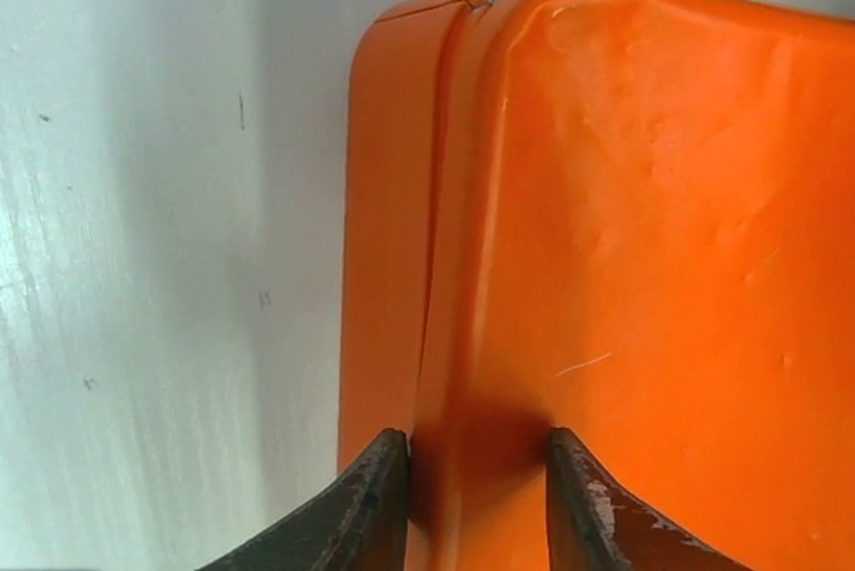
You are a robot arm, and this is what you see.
Tell me how far the end effector's fingertips are from the orange box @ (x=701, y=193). (Unit: mm)
67
